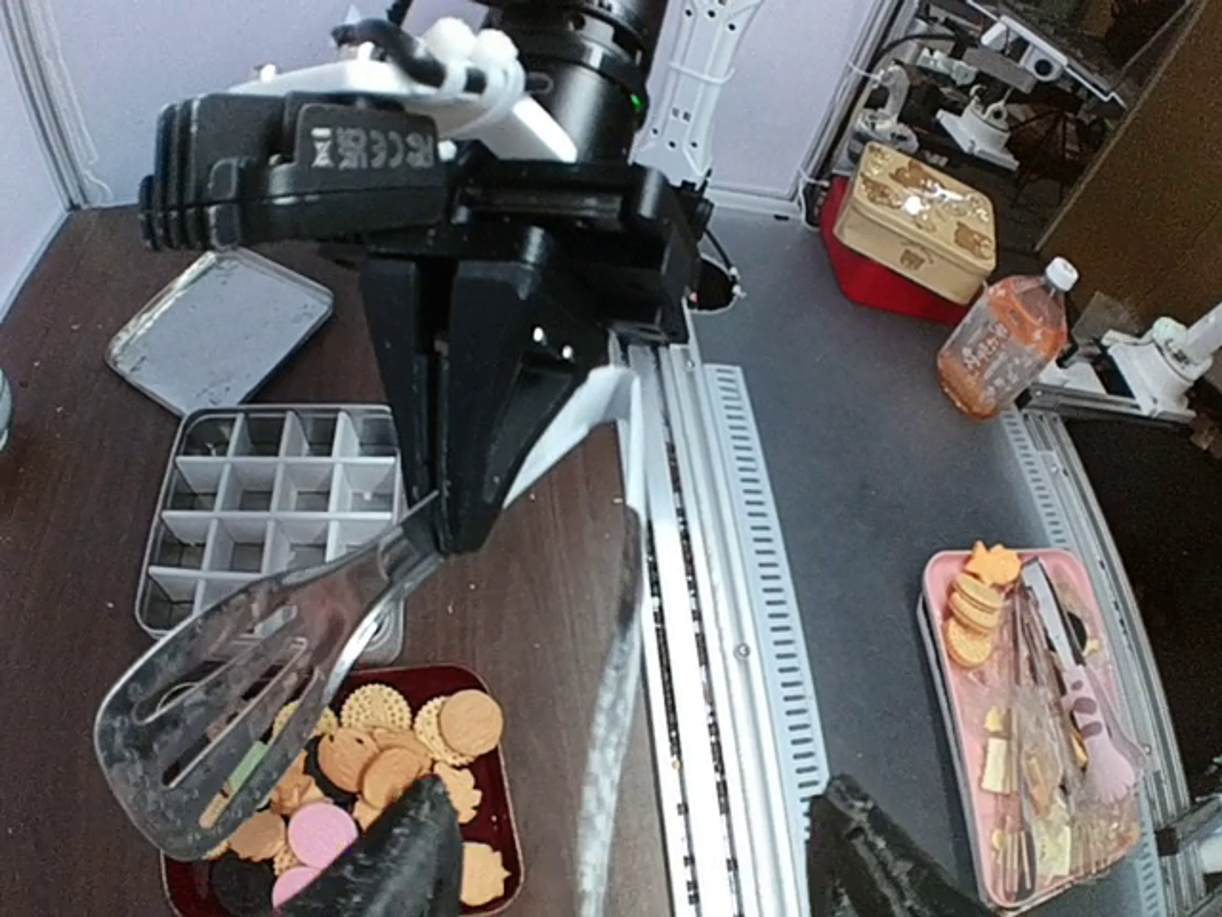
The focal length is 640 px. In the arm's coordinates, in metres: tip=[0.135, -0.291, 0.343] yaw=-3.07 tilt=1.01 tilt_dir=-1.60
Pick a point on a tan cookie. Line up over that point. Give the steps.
Tan cookie: at (468, 721)
Where the gripper would land: (553, 838)
Offset right in the image ≈ -0.058 m
Offset up in the image ≈ 0.070 m
Image right, in the arm's axes = (cos(yaw), sin(yaw)) = (cos(-3.07), sin(-3.07)) = (-0.997, -0.072)
Image up, in the arm's axes = (-sin(yaw), cos(yaw)) = (0.072, -0.997)
Move = offset right × image right + offset up × image up = -0.058 × (-0.997, -0.072) + 0.070 × (0.072, -0.997) = (0.063, -0.066) m
Goal = tip + move = (0.135, -0.291) + (0.063, -0.066) = (0.198, -0.357) m
Distance to move = √(0.063² + (-0.066)²) = 0.091 m
Lined up already (within 0.02 m)? 0.091 ≥ 0.02, so no
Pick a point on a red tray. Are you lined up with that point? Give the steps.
Red tray: at (184, 879)
Where the gripper would land: (553, 838)
Offset right in the image ≈ -0.242 m
Offset up in the image ≈ -0.068 m
Image right, in the arm's axes = (cos(yaw), sin(yaw)) = (cos(-3.07), sin(-3.07)) = (-0.997, -0.072)
Image up, in the arm's axes = (-sin(yaw), cos(yaw)) = (0.072, -0.997)
Move = offset right × image right + offset up × image up = -0.242 × (-0.997, -0.072) + (-0.068) × (0.072, -0.997) = (0.236, 0.085) m
Goal = tip + move = (0.135, -0.291) + (0.236, 0.085) = (0.371, -0.206) m
Distance to move = √(0.236² + 0.085²) = 0.251 m
Lined up (within 0.02 m)? 0.251 ≥ 0.02, so no
